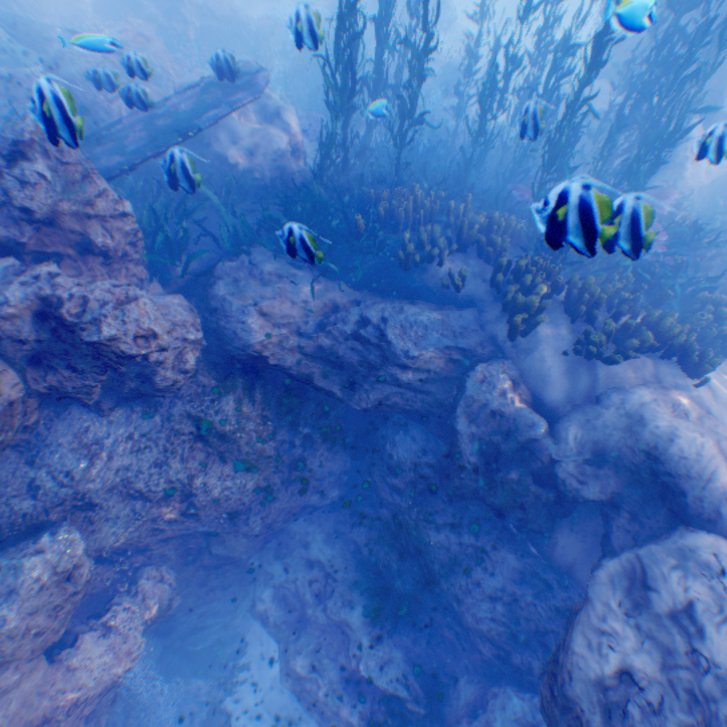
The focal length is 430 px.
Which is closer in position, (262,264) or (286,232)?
(286,232)

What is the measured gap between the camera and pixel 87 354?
5061mm

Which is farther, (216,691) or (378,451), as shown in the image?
(216,691)

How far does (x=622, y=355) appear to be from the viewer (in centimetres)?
673

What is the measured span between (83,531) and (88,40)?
7087 mm

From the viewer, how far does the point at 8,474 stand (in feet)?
19.4

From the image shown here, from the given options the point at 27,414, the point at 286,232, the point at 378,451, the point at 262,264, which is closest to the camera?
the point at 286,232

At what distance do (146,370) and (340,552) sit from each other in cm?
619

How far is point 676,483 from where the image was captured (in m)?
5.57

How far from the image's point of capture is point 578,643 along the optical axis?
15.6 ft

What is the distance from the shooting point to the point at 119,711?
8.44 m

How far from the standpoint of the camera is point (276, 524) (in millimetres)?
9005

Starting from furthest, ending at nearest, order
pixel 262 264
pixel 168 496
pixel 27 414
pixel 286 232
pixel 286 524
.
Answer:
1. pixel 286 524
2. pixel 262 264
3. pixel 168 496
4. pixel 27 414
5. pixel 286 232

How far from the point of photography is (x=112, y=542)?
6.71 m

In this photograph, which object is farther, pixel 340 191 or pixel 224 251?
pixel 340 191

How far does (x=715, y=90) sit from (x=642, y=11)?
12.6 meters

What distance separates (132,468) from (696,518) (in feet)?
26.5

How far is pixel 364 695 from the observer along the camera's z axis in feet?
28.0

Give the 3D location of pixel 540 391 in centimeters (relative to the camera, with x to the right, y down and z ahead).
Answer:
(304, 48, 710)

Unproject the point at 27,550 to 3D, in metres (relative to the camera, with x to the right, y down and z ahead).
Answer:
(-4.05, 2.26, 5.40)

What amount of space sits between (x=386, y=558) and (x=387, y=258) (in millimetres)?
6301

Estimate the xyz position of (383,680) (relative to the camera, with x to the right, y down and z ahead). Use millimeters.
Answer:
(410, 6221, 8311)

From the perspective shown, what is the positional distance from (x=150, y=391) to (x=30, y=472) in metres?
1.75
